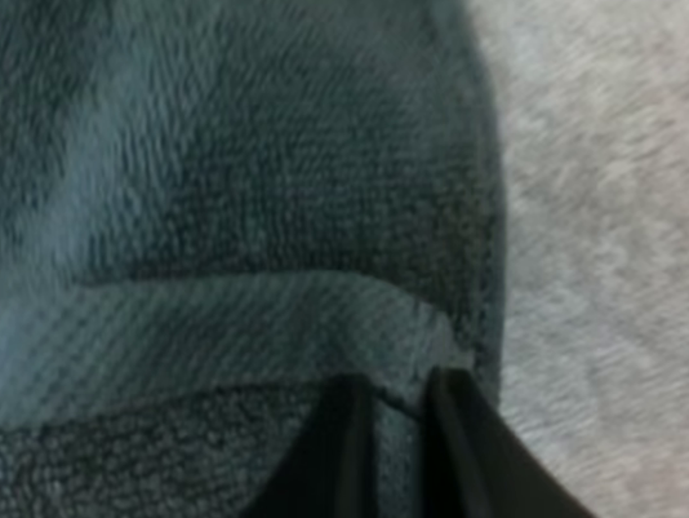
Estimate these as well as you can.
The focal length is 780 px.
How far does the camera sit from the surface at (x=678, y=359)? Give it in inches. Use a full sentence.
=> Looking through the camera, the surface at (x=678, y=359) is about 5.2 inches away.
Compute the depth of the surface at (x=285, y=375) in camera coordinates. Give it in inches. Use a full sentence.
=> From the lens, the surface at (x=285, y=375) is about 5.4 inches away.
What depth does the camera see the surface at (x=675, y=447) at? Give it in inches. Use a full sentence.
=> From the lens, the surface at (x=675, y=447) is about 5.2 inches away.
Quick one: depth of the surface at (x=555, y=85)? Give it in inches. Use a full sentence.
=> In camera coordinates, the surface at (x=555, y=85) has a depth of 5.6 inches.
